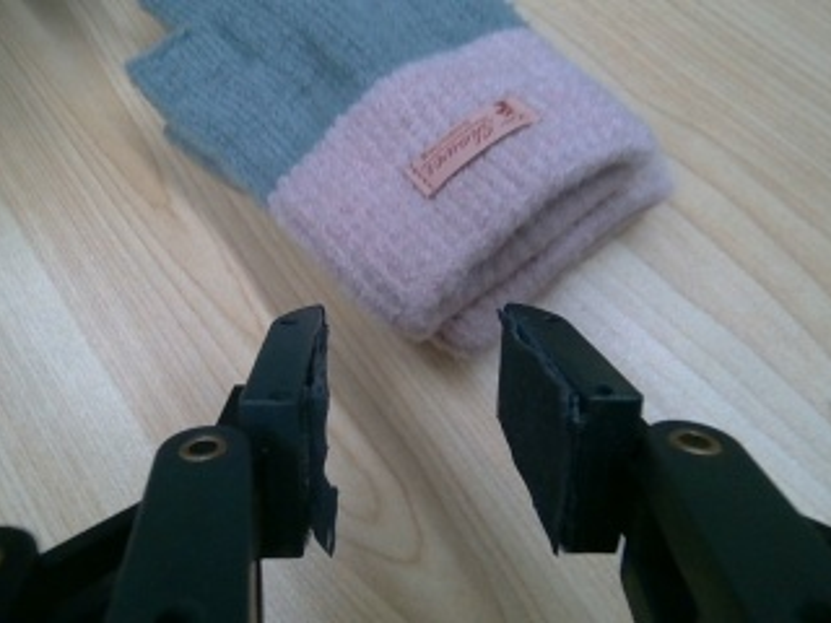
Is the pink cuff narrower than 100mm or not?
yes

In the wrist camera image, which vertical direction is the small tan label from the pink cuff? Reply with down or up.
up

